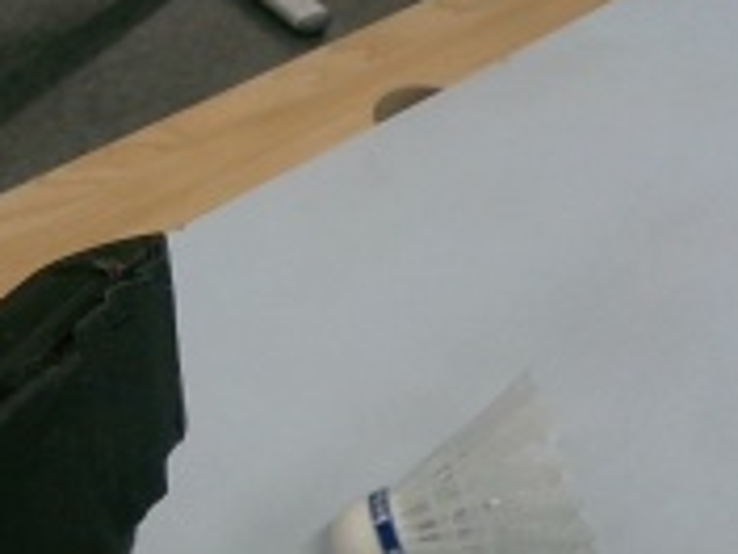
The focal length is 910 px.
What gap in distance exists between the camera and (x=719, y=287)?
1.218 ft

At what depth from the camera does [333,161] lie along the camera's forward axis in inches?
17.21

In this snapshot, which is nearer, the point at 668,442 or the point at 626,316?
the point at 668,442

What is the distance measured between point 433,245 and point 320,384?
0.086 metres

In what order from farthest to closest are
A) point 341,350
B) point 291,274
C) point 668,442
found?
point 291,274
point 341,350
point 668,442

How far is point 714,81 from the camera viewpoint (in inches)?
18.60

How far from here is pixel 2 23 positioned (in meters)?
1.706

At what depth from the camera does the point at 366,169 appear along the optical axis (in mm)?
431

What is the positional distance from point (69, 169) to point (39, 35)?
4.369ft

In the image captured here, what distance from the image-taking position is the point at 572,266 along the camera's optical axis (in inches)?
15.10

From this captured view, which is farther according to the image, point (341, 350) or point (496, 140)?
point (496, 140)

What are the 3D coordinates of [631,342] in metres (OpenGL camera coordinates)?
(0.104, -0.026, -0.354)

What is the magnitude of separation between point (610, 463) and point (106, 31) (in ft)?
5.079

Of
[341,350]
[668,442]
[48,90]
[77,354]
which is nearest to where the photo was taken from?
[77,354]

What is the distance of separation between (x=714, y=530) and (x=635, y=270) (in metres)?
0.122

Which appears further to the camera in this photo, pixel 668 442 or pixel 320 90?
pixel 320 90

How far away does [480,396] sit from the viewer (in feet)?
1.114

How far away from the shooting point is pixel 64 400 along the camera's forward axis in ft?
0.255

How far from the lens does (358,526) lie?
0.281m

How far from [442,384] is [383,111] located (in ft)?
0.662

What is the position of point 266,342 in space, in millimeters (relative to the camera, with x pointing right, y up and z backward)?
(-39, -25, -362)

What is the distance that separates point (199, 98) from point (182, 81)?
0.057m

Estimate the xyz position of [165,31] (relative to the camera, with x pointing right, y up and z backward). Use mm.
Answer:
(-358, 439, -1670)
